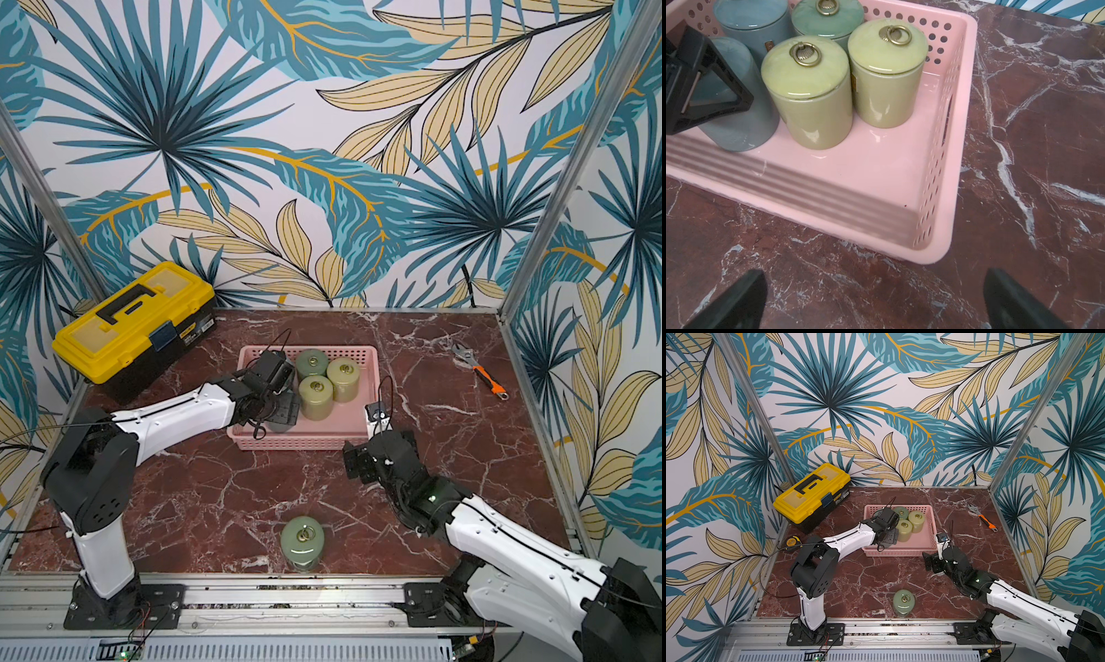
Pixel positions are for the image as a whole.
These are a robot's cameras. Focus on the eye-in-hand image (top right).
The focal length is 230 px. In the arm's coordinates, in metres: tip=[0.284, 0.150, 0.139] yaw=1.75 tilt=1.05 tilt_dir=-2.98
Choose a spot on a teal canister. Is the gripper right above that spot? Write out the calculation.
Teal canister: at (827, 15)
Where the gripper would land: (870, 297)
Gap right in the image ≈ -0.051 m
Gap up in the image ≈ 0.232 m
Image right, in the arm's axes = (cos(yaw), sin(yaw)) = (cos(1.75), sin(1.75)) = (-0.178, 0.984)
Image up, in the arm's axes = (-sin(yaw), cos(yaw)) = (-0.984, -0.178)
Move = gap right × image right + gap up × image up = -0.051 × (-0.178, 0.984) + 0.232 × (-0.984, -0.178) = (-0.219, -0.091) m
Goal = tip + move = (0.284, 0.150) + (-0.219, -0.091) = (0.065, 0.059) m
Distance to move = √((-0.219)² + (-0.091)²) = 0.237 m
Lined up (within 0.02 m)? 0.237 ≥ 0.02, so no
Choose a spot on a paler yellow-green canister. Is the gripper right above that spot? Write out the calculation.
Paler yellow-green canister: at (887, 67)
Where the gripper would land: (870, 297)
Gap right in the image ≈ 0.011 m
Gap up in the image ≈ 0.168 m
Image right, in the arm's axes = (cos(yaw), sin(yaw)) = (cos(1.75), sin(1.75)) = (-0.178, 0.984)
Image up, in the arm's axes = (-sin(yaw), cos(yaw)) = (-0.984, -0.178)
Move = gap right × image right + gap up × image up = 0.011 × (-0.178, 0.984) + 0.168 × (-0.984, -0.178) = (-0.167, -0.019) m
Goal = tip + move = (0.284, 0.150) + (-0.167, -0.019) = (0.117, 0.131) m
Distance to move = √((-0.167)² + (-0.019)²) = 0.168 m
Lined up (within 0.02 m)? 0.168 ≥ 0.02, so no
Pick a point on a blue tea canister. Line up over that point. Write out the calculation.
Blue tea canister: at (743, 120)
Where the gripper would land: (870, 297)
Gap right in the image ≈ -0.132 m
Gap up in the image ≈ 0.141 m
Image right, in the arm's axes = (cos(yaw), sin(yaw)) = (cos(1.75), sin(1.75)) = (-0.178, 0.984)
Image up, in the arm's axes = (-sin(yaw), cos(yaw)) = (-0.984, -0.178)
Move = gap right × image right + gap up × image up = -0.132 × (-0.178, 0.984) + 0.141 × (-0.984, -0.178) = (-0.115, -0.155) m
Goal = tip + move = (0.284, 0.150) + (-0.115, -0.155) = (0.169, -0.005) m
Distance to move = √((-0.115)² + (-0.155)²) = 0.193 m
Lined up before moving (within 0.02 m)? 0.193 ≥ 0.02, so no
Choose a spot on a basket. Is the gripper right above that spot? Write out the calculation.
Basket: at (960, 145)
Where the gripper would land: (870, 297)
Gap right in the image ≈ 0.068 m
Gap up in the image ≈ 0.092 m
Image right, in the arm's axes = (cos(yaw), sin(yaw)) = (cos(1.75), sin(1.75)) = (-0.178, 0.984)
Image up, in the arm's axes = (-sin(yaw), cos(yaw)) = (-0.984, -0.178)
Move = gap right × image right + gap up × image up = 0.068 × (-0.178, 0.984) + 0.092 × (-0.984, -0.178) = (-0.103, 0.051) m
Goal = tip + move = (0.284, 0.150) + (-0.103, 0.051) = (0.181, 0.201) m
Distance to move = √((-0.103)² + 0.051²) = 0.115 m
Lined up (within 0.02 m)? 0.115 ≥ 0.02, so no
